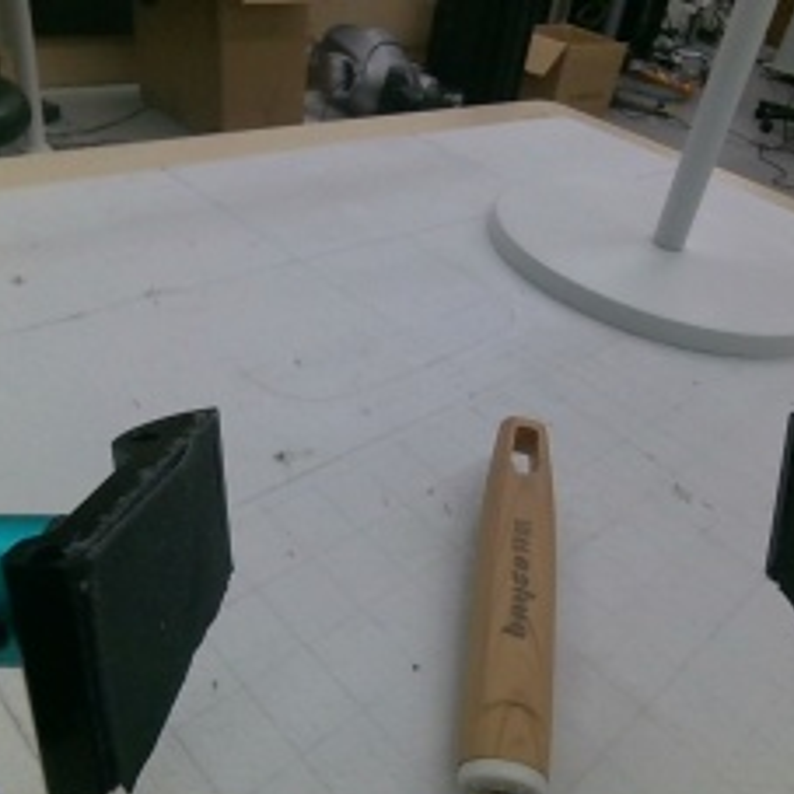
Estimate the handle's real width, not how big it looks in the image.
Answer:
21 mm
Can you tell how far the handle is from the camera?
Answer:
193 mm
